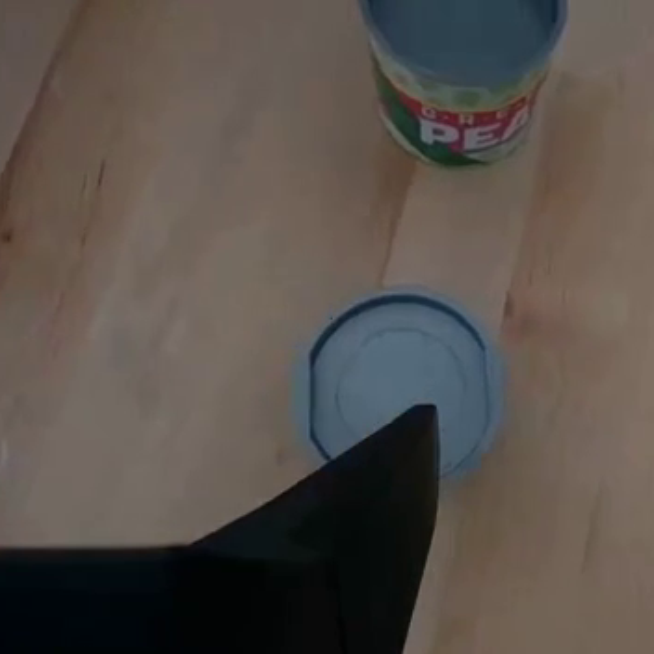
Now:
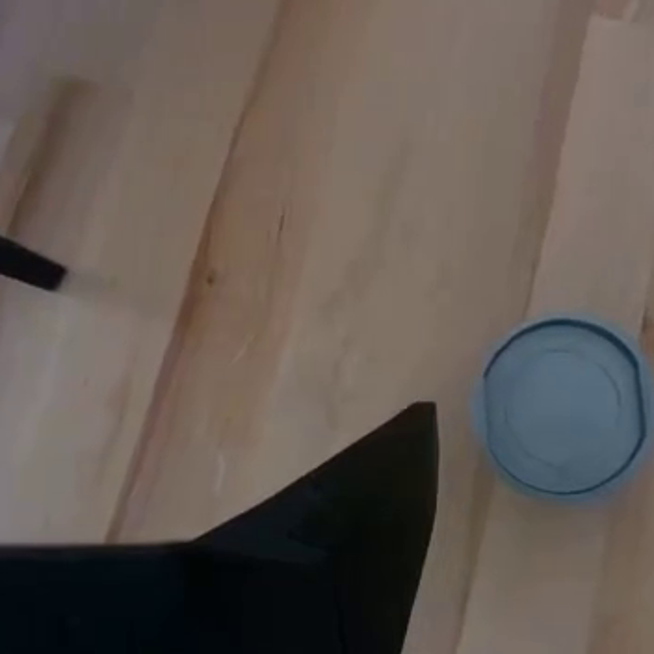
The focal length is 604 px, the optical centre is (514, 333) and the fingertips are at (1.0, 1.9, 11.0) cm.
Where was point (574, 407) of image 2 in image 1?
[413, 391]
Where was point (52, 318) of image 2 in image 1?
out of view
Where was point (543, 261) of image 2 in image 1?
[400, 231]
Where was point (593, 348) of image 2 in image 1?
[439, 328]
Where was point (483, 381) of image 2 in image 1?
[310, 361]
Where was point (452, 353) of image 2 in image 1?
[289, 331]
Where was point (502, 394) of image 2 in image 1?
[333, 376]
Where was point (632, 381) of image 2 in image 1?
[479, 365]
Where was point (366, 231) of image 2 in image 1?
[199, 191]
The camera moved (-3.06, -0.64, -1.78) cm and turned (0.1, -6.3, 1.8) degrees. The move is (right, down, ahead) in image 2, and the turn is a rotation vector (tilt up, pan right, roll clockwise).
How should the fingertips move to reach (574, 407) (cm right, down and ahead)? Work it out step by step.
Match in image 1: (413, 391)
Lens distortion: small
Corrected for the turn = (413, 391) rotated by (-0.1, 6.3, -1.8) degrees = (482, 393)
Parallax in x = 482 − 574 = -92 px
Pixels from centre = 482 − 514 = -32 px
Depth = (focal length × move right − pixels from centre × move ahead) ÷ parallax = (604 × (-3.06) − (-32) × (-1.78)) ÷ (-92) = (-1848.24 − 56.96) ÷ (-92) = -1905.2 ÷ (-92) = 20.7 cm
Right of the camera = (x − centre x) × depth ÷ focal length = (574 − 514) × 20.7 ÷ 604 = 2.1 cm
Down from the camera = (y − centre y) × depth ÷ focal length = (407 − 333) × 20.7 ÷ 604 = 2.5 cm
Offset = (right, down, depth) − fingertips = (2.1, 2.5, 20.7) − (1.0, 1.9, 11.0) = (1.1, 0.6, 9.7) cm
If I closed now, would that point be between the fingertips? no
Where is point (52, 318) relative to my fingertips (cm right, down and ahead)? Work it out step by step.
Match in image 1: out of view, so can't triangulate
Depth by eye ≈ 23.8 cm
Right of the camera ≈ -18.4 cm
Down from the camera ≈ -0.6 cm
Offset = (right, down, depth) − fingertips = (-18.4, -0.6, 23.8) − (1.0, 1.9, 11.0) = (-19.4, -2.5, 12.8) cm
If I closed now, would that point be between the fingertips? no
